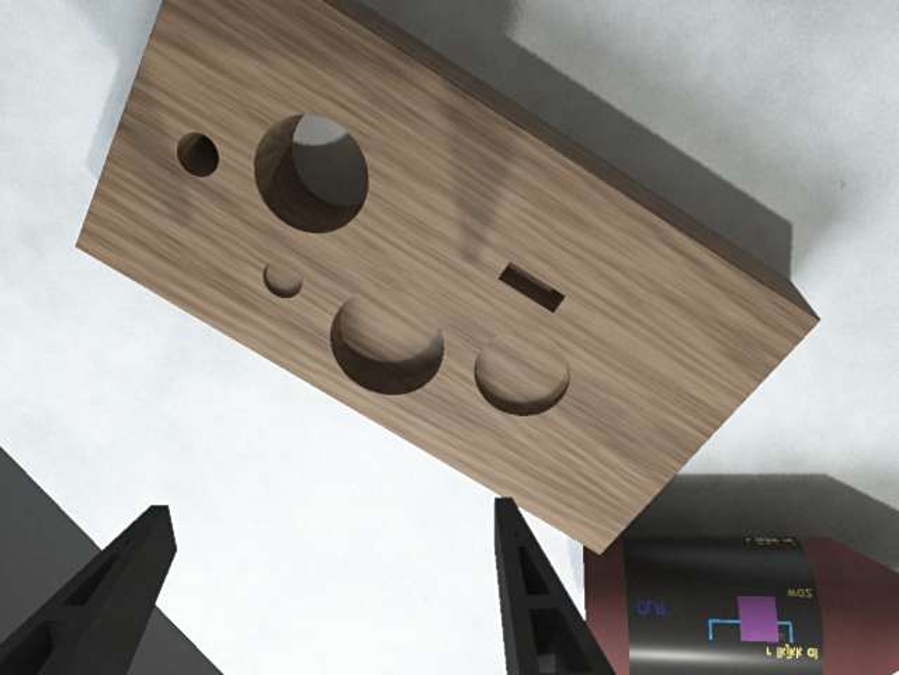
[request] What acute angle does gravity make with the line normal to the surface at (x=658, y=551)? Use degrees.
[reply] 88°.
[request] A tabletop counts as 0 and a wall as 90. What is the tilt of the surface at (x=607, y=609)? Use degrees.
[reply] 43°.
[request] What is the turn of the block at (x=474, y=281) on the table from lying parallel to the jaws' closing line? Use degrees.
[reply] 31°.
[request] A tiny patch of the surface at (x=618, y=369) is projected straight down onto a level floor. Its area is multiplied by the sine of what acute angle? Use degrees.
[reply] 90°.
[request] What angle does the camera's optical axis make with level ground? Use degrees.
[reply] 64°.
